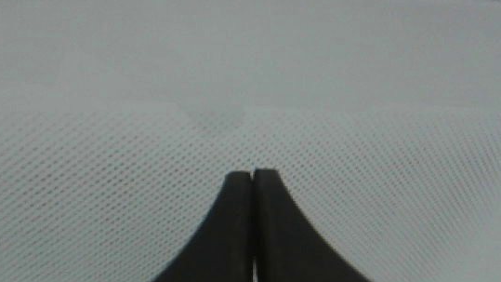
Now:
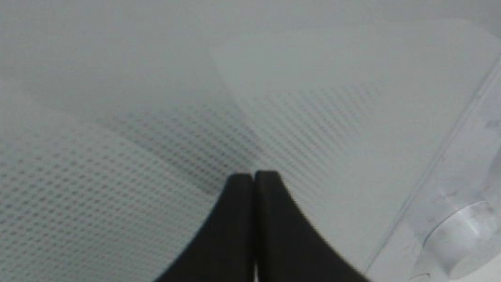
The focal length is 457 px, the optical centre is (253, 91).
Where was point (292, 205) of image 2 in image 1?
on the gripper
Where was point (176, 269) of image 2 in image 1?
on the gripper
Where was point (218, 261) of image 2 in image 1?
on the gripper
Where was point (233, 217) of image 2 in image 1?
on the gripper
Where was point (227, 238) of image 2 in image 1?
on the gripper
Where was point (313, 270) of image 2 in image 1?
on the gripper
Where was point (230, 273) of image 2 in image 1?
on the gripper
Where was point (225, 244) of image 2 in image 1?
on the gripper
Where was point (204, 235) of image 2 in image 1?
on the gripper
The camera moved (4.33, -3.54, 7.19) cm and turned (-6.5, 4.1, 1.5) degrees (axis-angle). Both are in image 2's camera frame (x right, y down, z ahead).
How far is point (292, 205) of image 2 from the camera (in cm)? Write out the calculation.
Match in image 1: it moves with the camera, so can't triangulate
Estimated depth: about 9.7 cm
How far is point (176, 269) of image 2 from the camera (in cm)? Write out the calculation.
Match in image 1: it moves with the camera, so can't triangulate
Estimated depth: about 7.6 cm
